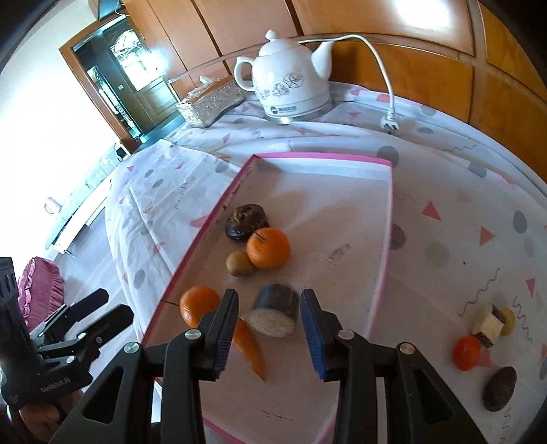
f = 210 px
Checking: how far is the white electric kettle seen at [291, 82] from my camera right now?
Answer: around 291 millimeters
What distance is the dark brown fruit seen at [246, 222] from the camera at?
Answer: around 214 millimeters
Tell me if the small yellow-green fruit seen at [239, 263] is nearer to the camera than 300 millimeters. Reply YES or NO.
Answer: YES
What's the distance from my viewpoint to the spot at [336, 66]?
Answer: around 324 millimeters
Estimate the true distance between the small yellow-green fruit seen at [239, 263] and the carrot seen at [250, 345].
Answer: around 75 millimeters
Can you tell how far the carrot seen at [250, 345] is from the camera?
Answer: around 156 millimeters
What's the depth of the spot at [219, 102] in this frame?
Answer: around 488 millimeters
